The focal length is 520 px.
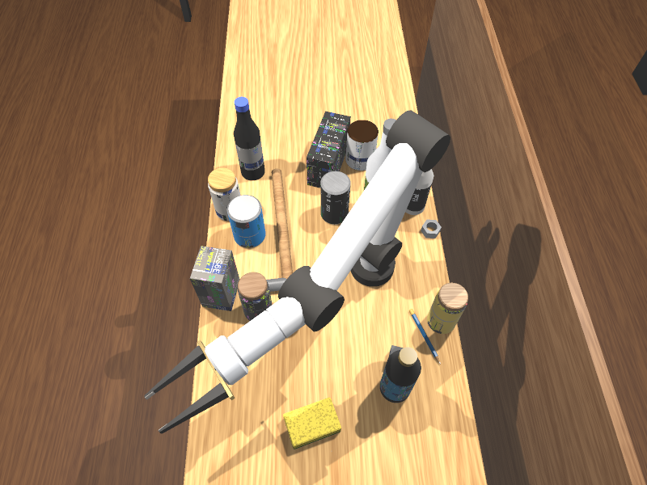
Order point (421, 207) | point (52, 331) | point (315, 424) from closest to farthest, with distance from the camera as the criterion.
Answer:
1. point (315, 424)
2. point (421, 207)
3. point (52, 331)

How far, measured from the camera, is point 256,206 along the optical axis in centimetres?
111.8

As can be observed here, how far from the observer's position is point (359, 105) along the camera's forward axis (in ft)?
4.72

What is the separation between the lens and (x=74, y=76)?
2.52m

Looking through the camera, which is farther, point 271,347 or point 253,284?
point 253,284

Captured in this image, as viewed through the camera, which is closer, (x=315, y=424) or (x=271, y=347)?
(x=271, y=347)

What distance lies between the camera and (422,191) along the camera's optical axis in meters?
1.16

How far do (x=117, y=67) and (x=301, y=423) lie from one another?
2219 mm

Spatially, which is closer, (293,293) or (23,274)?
(293,293)

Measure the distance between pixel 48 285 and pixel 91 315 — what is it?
0.22 meters

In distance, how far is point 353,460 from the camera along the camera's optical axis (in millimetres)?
952

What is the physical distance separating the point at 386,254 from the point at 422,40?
2.00 metres

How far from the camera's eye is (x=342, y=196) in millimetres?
1135

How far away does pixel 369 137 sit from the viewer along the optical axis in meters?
1.23

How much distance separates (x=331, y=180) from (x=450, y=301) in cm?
36.8

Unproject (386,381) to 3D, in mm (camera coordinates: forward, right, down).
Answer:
(946, 114, 252)

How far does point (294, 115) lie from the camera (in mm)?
1415

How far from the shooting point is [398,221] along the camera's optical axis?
999mm

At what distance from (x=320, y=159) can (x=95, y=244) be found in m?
1.22

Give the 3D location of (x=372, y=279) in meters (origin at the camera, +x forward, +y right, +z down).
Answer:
(1.112, 0.104, 0.079)

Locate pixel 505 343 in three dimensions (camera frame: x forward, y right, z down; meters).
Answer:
(1.236, 0.432, 0.241)

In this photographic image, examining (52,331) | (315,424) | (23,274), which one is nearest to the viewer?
(315,424)

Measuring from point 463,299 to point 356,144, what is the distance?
460 millimetres
